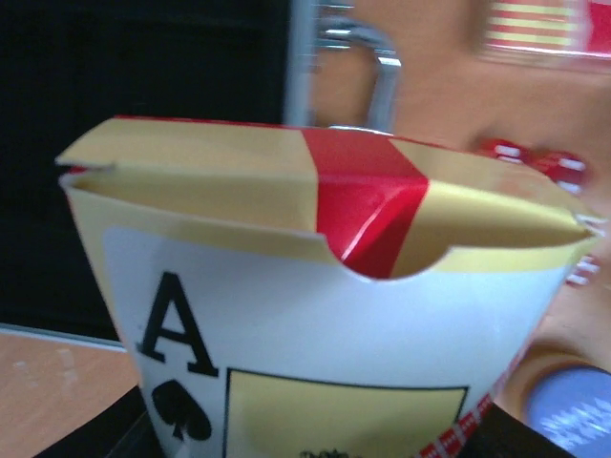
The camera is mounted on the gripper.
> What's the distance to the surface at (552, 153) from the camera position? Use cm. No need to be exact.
Around 17 cm
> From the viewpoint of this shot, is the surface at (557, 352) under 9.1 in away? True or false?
True
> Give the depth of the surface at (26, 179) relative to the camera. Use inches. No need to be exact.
Around 7 in
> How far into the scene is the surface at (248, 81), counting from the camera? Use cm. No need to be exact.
Around 16 cm
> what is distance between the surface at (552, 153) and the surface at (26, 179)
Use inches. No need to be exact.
Around 10 in
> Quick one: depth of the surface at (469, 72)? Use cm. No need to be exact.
Around 17 cm
